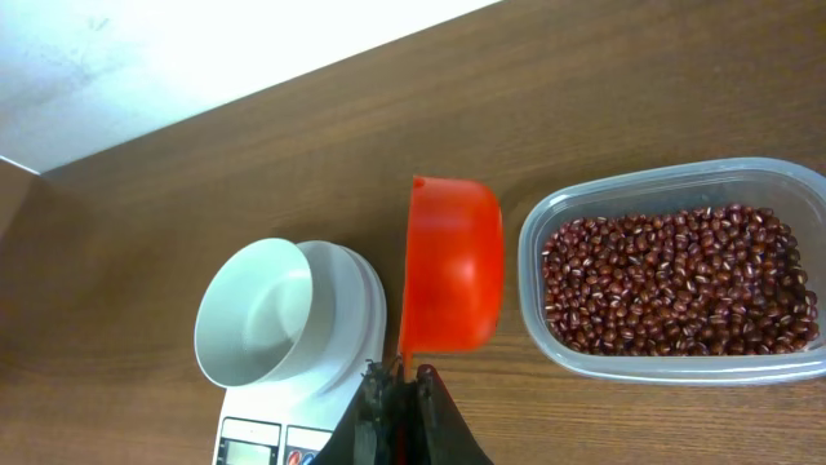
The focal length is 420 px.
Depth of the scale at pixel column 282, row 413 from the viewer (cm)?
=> ~34.8 cm
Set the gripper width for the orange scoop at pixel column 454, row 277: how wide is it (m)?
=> ~0.024 m
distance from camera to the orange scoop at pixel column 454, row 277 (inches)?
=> ~3.8 in
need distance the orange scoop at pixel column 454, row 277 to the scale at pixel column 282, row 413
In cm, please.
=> ~31.2 cm
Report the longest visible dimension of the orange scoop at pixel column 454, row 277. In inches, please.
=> ~1.7 in
